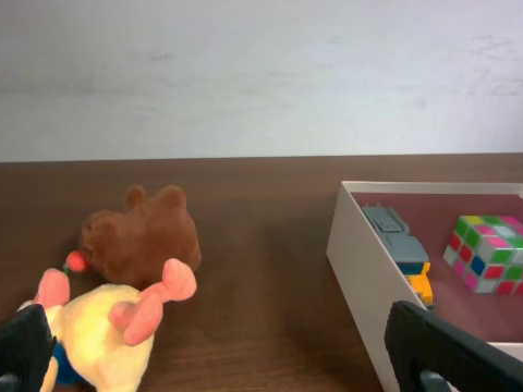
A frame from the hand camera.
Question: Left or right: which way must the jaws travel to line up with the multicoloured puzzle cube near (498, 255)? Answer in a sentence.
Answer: Horizontally, the multicoloured puzzle cube near (498, 255) is offset from the gripper to the right.

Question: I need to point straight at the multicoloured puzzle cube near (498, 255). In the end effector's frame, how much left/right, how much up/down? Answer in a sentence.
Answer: To center the multicoloured puzzle cube near (498, 255) on the tool axis, the gripper moves 0.254m to the right and 0.118m down.

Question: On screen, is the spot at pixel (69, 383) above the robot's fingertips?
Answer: No.

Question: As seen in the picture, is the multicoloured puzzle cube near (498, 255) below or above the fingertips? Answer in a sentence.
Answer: In the picture, the multicoloured puzzle cube near (498, 255) is above the fingertips.

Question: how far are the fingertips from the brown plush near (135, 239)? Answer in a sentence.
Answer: The gap from the gripper tips to the brown plush near (135, 239) is around 0.241m.

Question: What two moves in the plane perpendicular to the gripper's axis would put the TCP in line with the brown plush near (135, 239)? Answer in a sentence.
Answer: To line the gripper up with the brown plush near (135, 239) in its own frame, it should move 0.079m to the left and 0.105m down.

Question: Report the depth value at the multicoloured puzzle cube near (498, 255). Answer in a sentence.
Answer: From the look of it, the multicoloured puzzle cube near (498, 255) is 0.322m from the camera.

